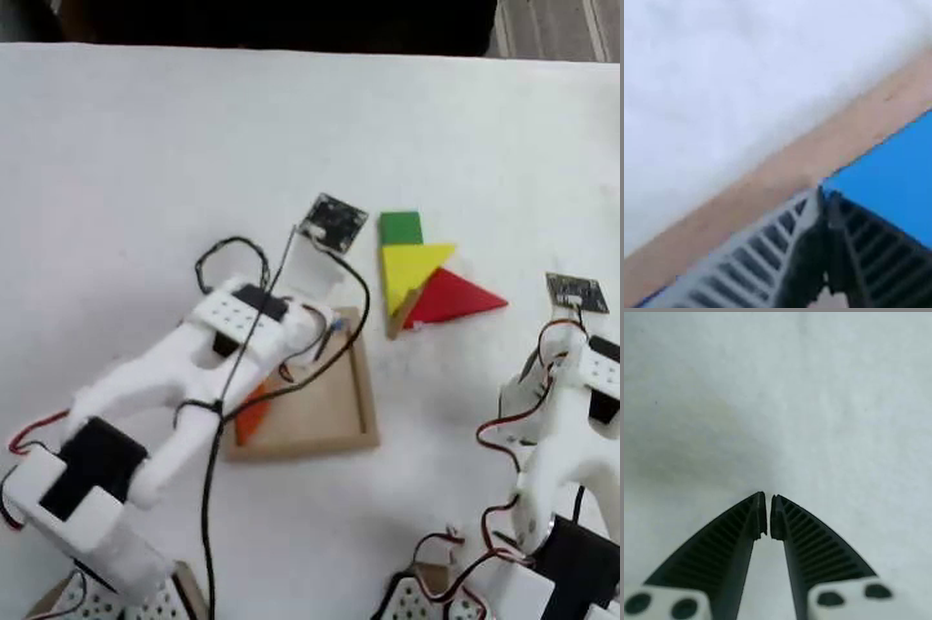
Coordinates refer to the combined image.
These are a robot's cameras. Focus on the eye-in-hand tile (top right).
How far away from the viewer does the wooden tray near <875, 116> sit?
4.4 inches
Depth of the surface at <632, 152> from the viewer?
4.8 inches
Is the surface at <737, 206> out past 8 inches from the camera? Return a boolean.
false
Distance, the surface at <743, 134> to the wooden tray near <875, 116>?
1.0 inches
